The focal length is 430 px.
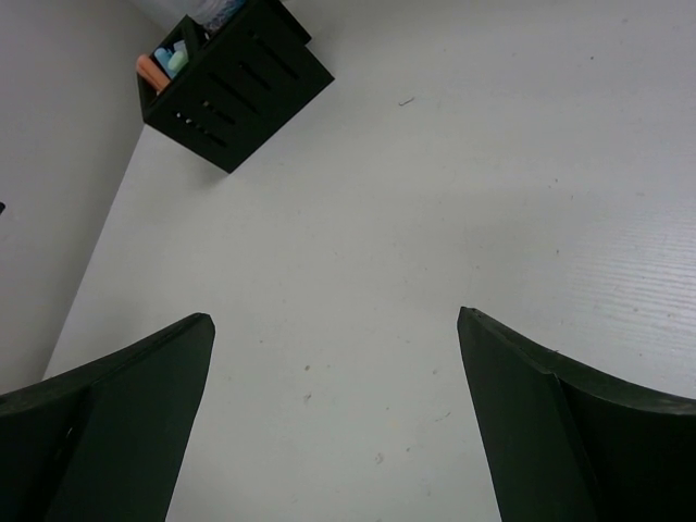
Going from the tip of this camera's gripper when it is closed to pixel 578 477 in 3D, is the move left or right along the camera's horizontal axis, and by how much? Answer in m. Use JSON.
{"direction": "right", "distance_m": 0.044}

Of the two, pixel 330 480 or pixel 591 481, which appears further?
pixel 330 480

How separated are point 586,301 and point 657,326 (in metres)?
0.043

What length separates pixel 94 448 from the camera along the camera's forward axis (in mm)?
80

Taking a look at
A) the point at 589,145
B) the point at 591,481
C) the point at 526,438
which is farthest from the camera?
the point at 589,145

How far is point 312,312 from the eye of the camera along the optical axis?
42.6 cm

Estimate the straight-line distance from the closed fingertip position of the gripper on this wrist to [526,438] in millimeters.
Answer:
74

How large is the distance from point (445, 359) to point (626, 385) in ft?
0.871

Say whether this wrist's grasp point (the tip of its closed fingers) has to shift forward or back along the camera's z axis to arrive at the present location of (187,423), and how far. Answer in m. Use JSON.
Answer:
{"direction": "back", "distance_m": 0.024}

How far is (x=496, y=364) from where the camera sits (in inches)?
4.39

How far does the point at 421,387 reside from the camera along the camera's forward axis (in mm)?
342

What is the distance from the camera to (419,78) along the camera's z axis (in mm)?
444

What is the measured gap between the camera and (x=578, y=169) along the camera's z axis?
32.6cm

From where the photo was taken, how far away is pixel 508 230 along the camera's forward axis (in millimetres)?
342

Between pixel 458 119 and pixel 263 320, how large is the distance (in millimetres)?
282

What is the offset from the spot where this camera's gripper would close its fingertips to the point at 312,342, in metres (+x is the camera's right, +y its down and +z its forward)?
(-0.031, 0.056, 0.266)

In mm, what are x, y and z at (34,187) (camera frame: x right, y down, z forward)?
(-528, -128, 710)

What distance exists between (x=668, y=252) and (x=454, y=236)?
0.150m

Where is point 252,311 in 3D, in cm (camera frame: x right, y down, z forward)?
(-10.7, 5.2, 47.3)

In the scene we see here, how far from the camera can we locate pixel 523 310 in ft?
1.042

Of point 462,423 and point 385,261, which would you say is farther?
point 385,261

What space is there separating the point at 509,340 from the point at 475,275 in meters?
0.245

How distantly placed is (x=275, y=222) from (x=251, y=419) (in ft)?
0.706

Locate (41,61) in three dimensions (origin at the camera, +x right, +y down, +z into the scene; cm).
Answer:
(-51.4, -33.9, 70.9)

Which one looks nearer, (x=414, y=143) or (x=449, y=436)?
(x=449, y=436)

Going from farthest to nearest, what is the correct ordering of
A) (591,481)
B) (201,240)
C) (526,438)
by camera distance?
(201,240)
(526,438)
(591,481)

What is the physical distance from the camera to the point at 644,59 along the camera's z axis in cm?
32.4
